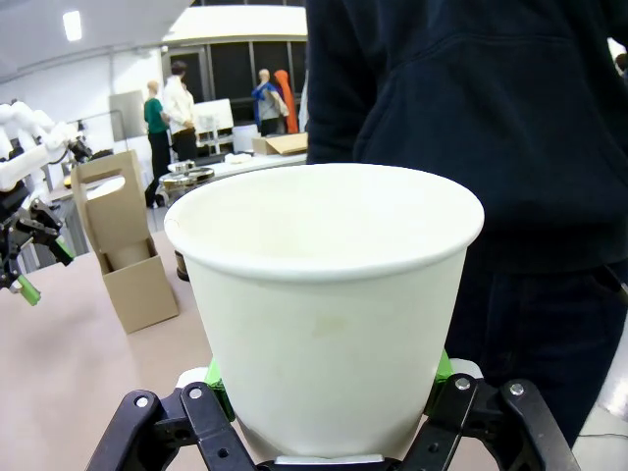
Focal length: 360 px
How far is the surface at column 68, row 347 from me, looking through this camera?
Approx. 395 mm.

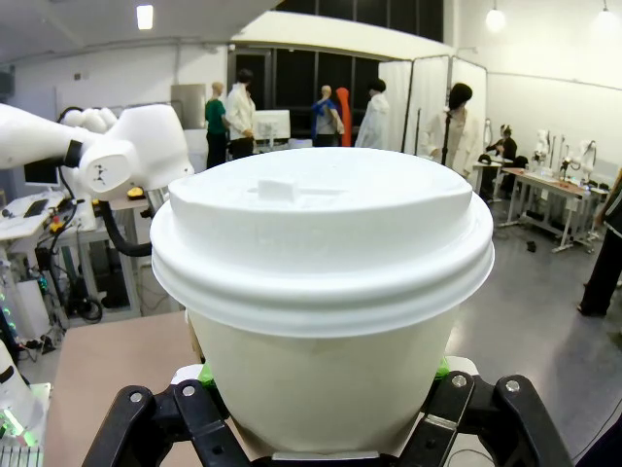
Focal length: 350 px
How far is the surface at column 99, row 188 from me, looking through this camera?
Approx. 430 mm.

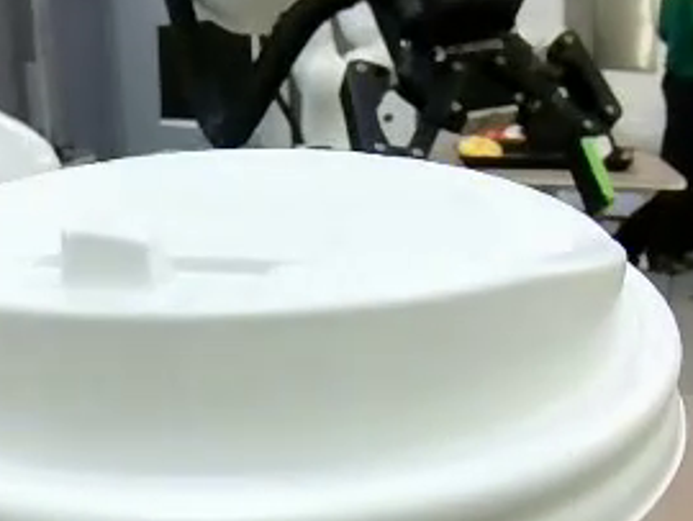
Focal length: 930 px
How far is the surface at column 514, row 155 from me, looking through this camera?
Approx. 1995 mm.

